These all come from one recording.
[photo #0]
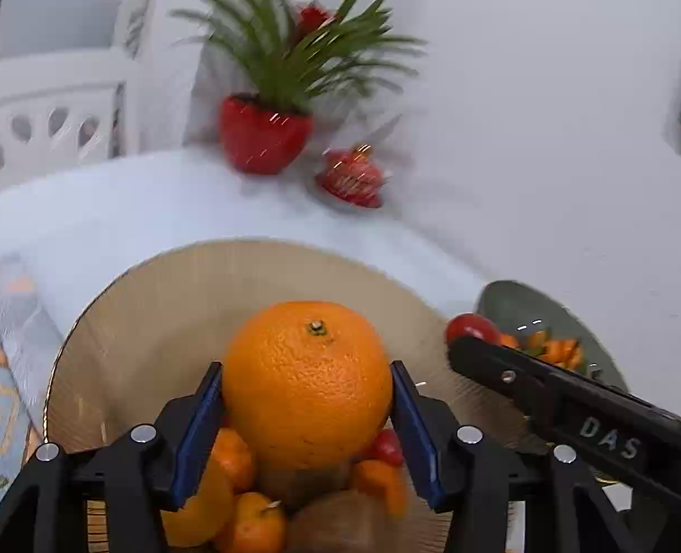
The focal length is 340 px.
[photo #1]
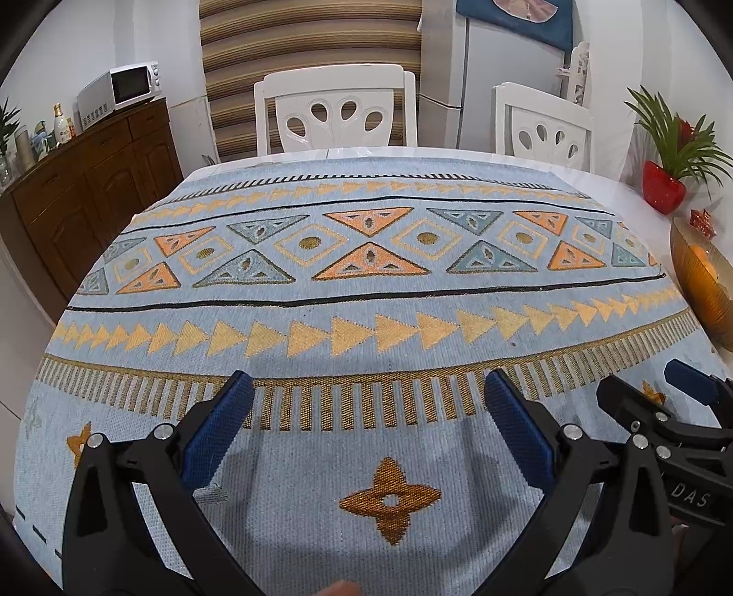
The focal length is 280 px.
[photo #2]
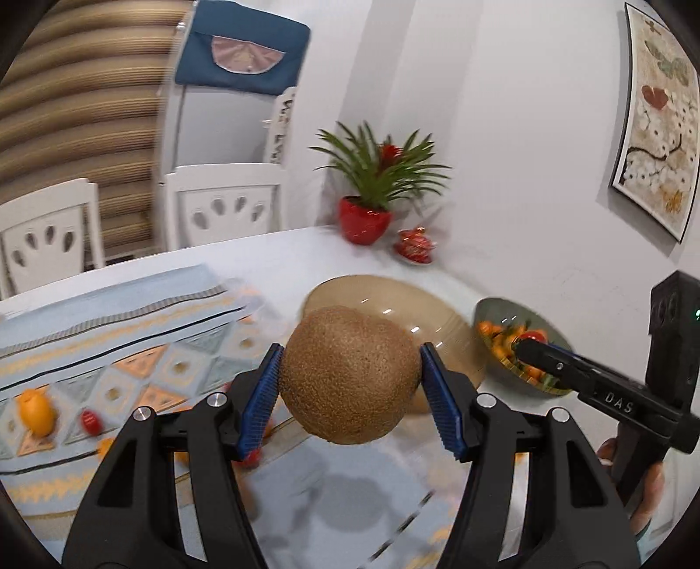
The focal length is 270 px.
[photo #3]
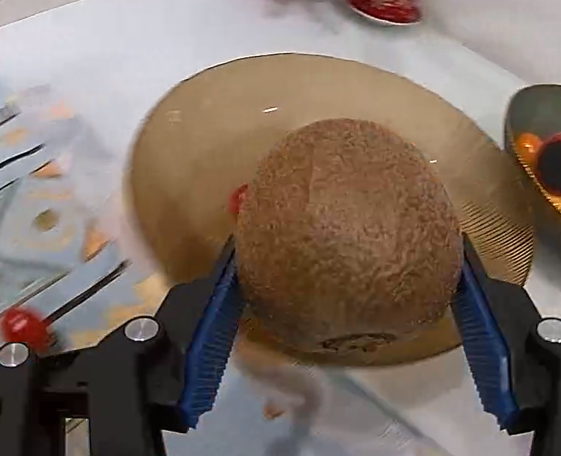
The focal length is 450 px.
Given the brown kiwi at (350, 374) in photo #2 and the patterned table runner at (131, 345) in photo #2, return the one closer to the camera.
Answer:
the brown kiwi
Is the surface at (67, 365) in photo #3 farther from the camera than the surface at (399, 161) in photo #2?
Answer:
no
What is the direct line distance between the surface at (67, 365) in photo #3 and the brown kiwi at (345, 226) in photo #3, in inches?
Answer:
2.4 inches
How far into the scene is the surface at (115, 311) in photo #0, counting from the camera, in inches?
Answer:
6.4 inches
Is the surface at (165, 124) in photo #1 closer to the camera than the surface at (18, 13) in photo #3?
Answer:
no
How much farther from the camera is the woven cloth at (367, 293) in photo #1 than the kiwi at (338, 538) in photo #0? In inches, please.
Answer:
2.9 inches
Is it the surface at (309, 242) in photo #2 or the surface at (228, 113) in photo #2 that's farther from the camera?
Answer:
the surface at (228, 113) in photo #2
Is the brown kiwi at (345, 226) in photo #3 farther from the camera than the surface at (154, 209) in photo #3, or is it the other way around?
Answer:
the surface at (154, 209) in photo #3
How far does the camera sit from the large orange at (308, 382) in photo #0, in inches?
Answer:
3.5 inches
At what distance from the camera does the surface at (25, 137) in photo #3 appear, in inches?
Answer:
12.6 inches
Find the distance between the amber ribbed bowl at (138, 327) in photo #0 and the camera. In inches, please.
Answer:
7.0 inches
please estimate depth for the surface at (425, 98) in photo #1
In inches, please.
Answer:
44.6 inches
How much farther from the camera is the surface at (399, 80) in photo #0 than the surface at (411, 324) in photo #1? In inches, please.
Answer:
12.6 inches
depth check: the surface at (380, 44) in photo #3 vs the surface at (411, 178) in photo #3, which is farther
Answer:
the surface at (380, 44) in photo #3
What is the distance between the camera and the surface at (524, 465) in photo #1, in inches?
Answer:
2.7 inches
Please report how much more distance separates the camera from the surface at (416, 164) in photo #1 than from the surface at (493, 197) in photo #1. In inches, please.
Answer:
3.6 inches
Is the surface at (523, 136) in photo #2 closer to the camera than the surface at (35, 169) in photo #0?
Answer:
no
